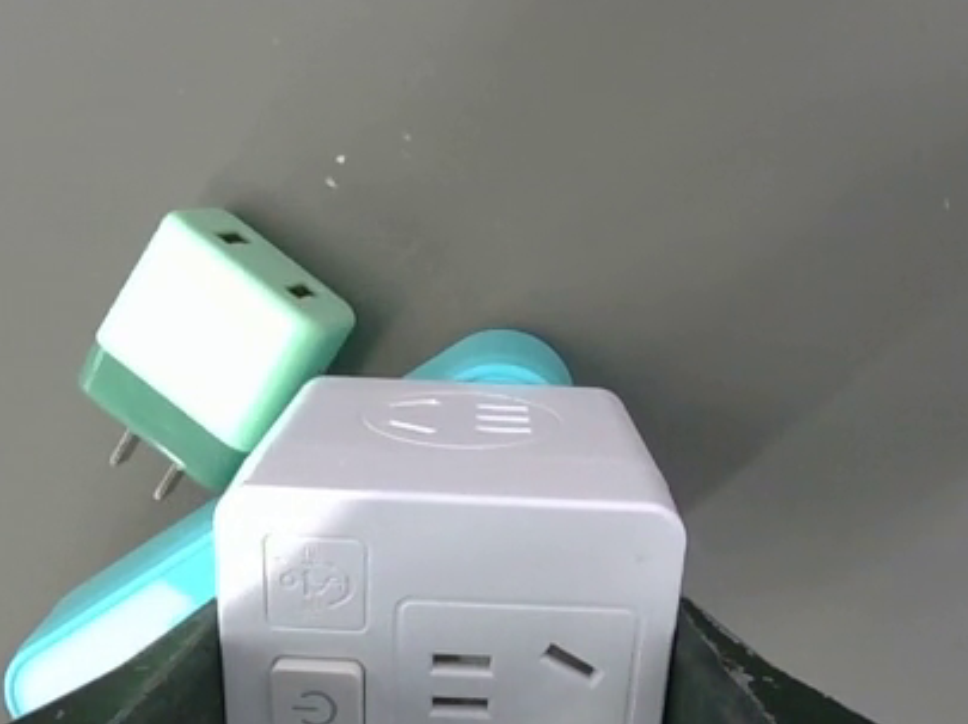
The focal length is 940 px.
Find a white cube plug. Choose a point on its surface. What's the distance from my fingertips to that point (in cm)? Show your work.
Where the fingertips would meet: pixel (449, 615), depth ≈ 14.9 cm
White cube plug: pixel (455, 557), depth ≈ 11.4 cm
Ahead = object depth - fingertip depth = 11.4 - 14.9 = -3.5 cm
Right of the fingertips ≈ 0.2 cm
Down from the fingertips ≈ -1.2 cm
Distance = sqrt(ahead^2 + right^2 + down^2) = sqrt((-3.5)^2 + 0.2^2 + (-1.2)^2) = 3.7 cm
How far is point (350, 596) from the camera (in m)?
0.115
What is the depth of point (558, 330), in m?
0.193
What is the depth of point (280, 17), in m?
0.186
